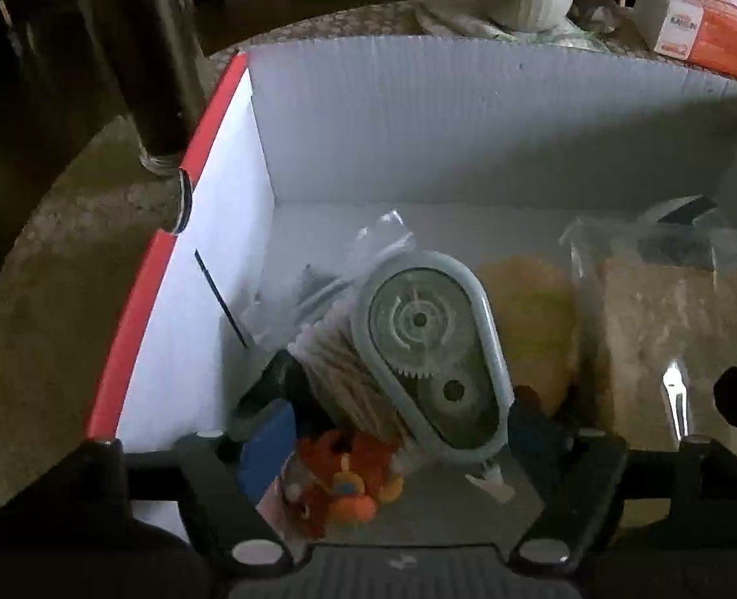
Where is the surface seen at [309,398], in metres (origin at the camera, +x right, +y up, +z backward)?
(-0.023, -0.039, -0.190)

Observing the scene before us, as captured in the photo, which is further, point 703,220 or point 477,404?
point 703,220

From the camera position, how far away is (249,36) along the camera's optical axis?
1.37 m

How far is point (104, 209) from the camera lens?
303 millimetres

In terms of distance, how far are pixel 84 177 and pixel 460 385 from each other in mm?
320

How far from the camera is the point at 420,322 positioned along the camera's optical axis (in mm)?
177

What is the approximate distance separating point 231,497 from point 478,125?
0.21 metres

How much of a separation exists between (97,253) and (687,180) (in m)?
0.37

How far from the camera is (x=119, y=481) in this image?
7.8 centimetres

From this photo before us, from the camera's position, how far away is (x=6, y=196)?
1114 mm

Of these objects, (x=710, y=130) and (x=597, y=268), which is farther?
(x=710, y=130)

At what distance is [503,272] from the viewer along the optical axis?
202 millimetres

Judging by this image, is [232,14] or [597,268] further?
[232,14]

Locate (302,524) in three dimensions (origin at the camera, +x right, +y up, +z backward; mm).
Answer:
(-28, -92, -185)

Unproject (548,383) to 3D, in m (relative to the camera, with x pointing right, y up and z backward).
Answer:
(0.068, -0.032, -0.176)

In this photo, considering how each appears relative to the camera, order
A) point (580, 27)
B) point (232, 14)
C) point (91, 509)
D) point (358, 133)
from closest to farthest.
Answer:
point (91, 509) < point (358, 133) < point (580, 27) < point (232, 14)

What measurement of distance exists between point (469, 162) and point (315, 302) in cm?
11.9

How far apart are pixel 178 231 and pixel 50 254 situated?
0.678ft

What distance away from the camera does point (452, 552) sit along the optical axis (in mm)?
61

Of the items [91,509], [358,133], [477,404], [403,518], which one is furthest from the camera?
[358,133]

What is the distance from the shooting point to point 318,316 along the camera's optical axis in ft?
0.64

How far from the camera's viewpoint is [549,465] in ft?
0.33

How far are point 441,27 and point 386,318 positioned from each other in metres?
0.34
